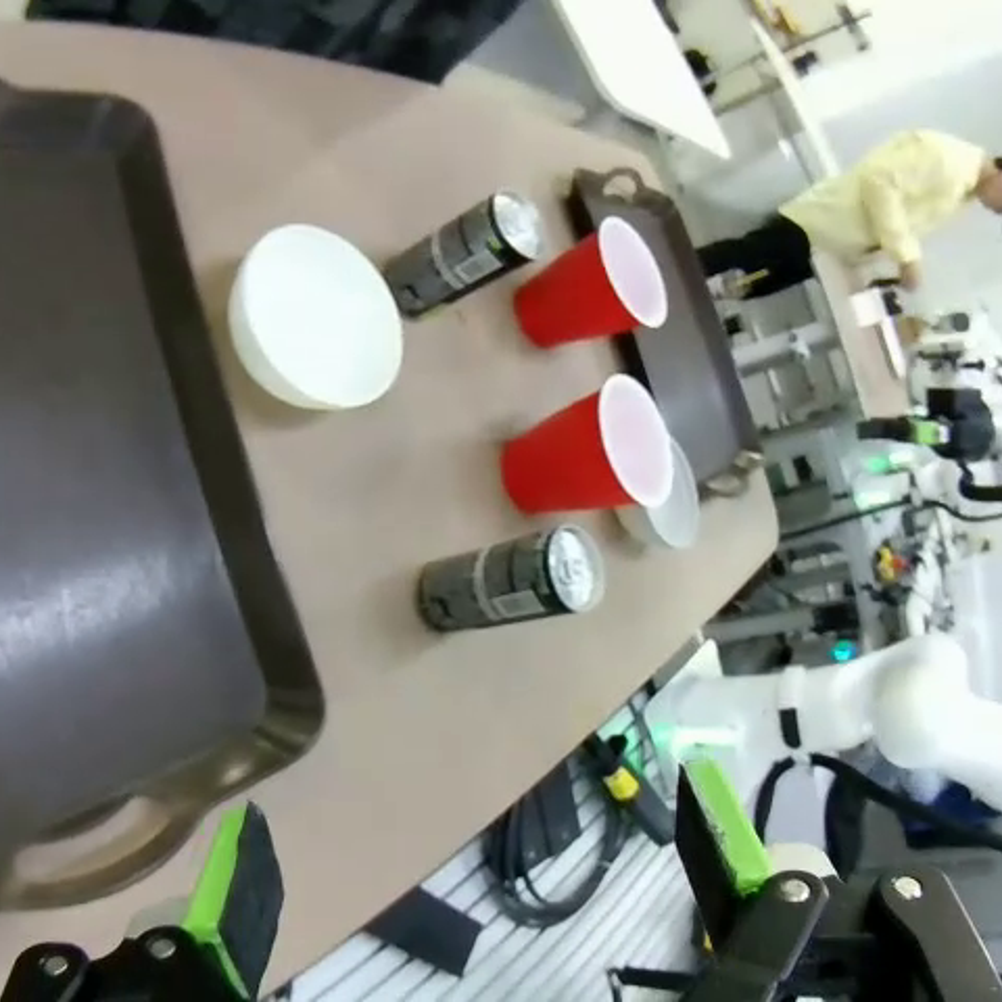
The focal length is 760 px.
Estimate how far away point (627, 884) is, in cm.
83.5
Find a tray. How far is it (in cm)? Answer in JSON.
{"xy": [42, 652], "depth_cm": 31.1}
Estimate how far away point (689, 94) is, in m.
1.38
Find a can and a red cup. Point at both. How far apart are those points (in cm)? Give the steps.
Can: pixel (491, 239), depth ~ 46.3 cm
Red cup: pixel (602, 287), depth ~ 58.1 cm
Gap in the image plane ~ 9.8 cm
Depth gap = 58.1 - 46.3 = 11.8 cm
Straight-line distance = sqrt(gap in the image plane**2 + depth gap**2) = sqrt(9.8**2 + 11.8**2) = 15.3 cm
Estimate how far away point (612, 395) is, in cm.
52.5
